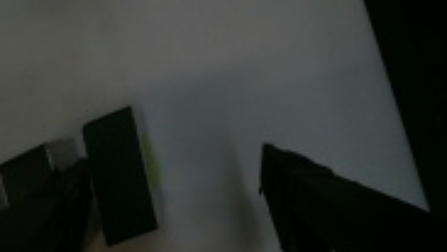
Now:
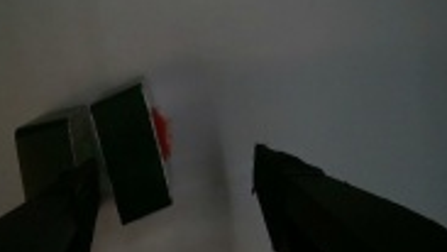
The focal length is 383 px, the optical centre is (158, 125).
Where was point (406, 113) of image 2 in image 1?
[337, 109]
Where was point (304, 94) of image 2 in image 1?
[228, 111]
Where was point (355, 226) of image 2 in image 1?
on the gripper
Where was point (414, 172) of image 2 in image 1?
[355, 168]
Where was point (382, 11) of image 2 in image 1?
[294, 13]
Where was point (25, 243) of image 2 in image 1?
on the gripper
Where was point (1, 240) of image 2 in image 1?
on the gripper
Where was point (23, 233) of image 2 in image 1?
on the gripper
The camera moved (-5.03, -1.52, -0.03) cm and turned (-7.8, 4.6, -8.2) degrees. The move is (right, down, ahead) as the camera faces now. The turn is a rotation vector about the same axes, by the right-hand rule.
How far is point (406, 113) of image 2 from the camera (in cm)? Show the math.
Same point in image 1: (337, 109)
Lens distortion: small
Corrected for the turn = (337, 109) rotated by (7.8, -4.6, 8.2) degrees = (307, 81)
Shift in x = 307 - 406 = -99 px
Pixels from centre = 307 - 158 = 149 px
Depth = (focal length * move right - pixels from centre * move ahead) / shift = (383 * (-5.03) - 149 * (-0.03)) / (-99) = (-1926.49 - (-4.47)) / (-99) = -1922.02 / (-99) = 19.4 cm
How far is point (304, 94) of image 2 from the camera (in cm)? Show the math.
Same point in image 1: (228, 111)
Lens distortion: small, but non-square pixels can throw off triangulation
Depth by eye: about 18.8 cm
